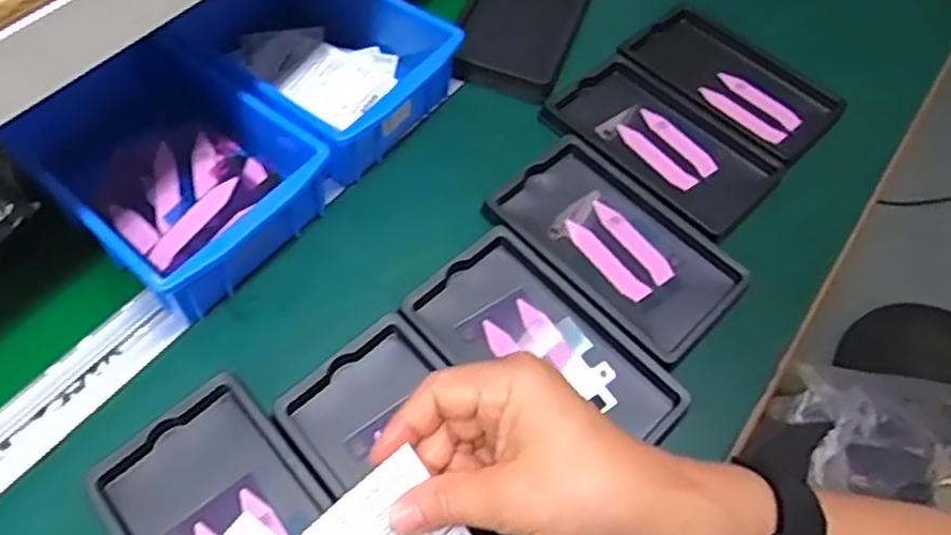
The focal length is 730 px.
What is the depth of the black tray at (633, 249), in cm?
48.9
